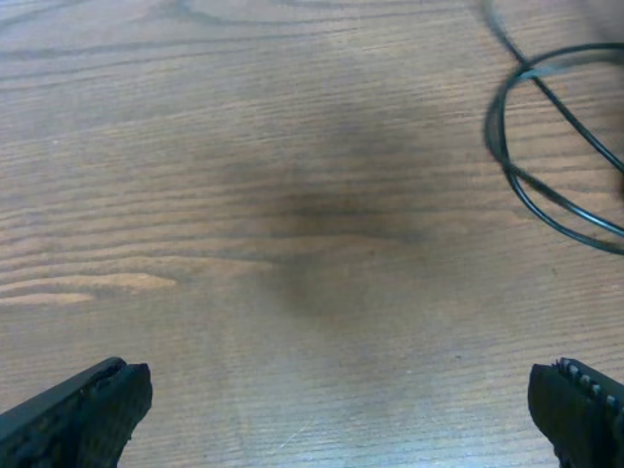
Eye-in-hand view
Q: please estimate depth for pixel column 501, row 100
Round it. Tell me briefly.
A: 31 cm or so.
Q: What is the distance between pixel column 447, row 134 and pixel column 605, row 237, measured point to point? Round it. Tell me briefly.
A: Around 13 cm.
Q: What's the length of the vector from pixel column 473, row 180 to pixel column 601, row 165? Round it. Tell me briefly.
A: roughly 9 cm
Q: How much distance separates the camera from pixel column 605, row 237? Round it. Answer in a sentence.
A: I'd estimate 27 cm.
